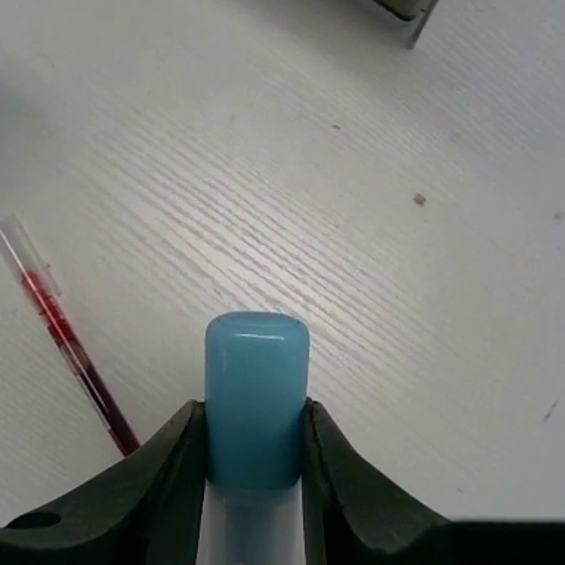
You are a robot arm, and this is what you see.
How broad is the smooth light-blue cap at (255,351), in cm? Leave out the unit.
2.3
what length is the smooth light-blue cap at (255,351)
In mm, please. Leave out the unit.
42
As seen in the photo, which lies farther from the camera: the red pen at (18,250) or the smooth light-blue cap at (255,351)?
red pen
